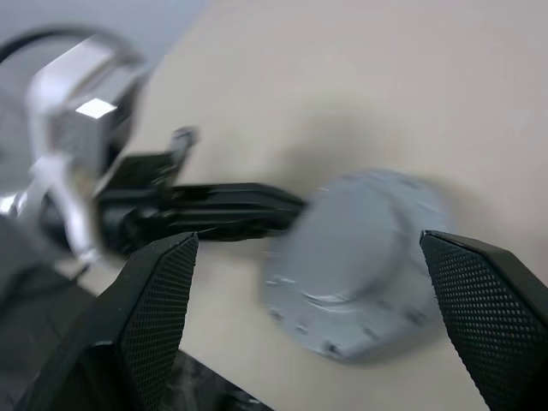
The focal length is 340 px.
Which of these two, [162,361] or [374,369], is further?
[374,369]

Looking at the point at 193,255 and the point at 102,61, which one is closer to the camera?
the point at 193,255

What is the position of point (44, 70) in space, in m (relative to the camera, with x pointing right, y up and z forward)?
(-0.092, 0.056, 0.138)

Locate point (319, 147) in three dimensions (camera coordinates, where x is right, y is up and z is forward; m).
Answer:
(0.036, 0.042, 0.242)

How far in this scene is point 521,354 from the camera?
0.06 meters

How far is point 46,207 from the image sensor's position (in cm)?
17.4

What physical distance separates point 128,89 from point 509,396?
0.16 m

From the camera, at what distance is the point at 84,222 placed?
0.526ft

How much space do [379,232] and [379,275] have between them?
0.02m

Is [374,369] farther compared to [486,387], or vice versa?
[374,369]

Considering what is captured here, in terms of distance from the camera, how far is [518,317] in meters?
0.06

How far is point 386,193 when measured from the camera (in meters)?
0.15

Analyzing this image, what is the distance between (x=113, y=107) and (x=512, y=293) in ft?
0.49

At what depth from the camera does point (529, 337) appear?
0.198ft

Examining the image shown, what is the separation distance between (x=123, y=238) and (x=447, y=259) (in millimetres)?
148

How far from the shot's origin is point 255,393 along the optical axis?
17.5cm

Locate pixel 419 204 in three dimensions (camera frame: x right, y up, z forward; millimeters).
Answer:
(66, 1, 147)

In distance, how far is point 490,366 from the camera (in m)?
0.07

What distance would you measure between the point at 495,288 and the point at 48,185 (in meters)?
0.17

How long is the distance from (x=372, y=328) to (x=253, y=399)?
0.08 metres

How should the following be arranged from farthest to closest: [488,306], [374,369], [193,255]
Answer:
[374,369]
[193,255]
[488,306]

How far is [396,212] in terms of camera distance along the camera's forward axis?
147 millimetres

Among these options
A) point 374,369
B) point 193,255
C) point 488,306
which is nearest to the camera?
point 488,306
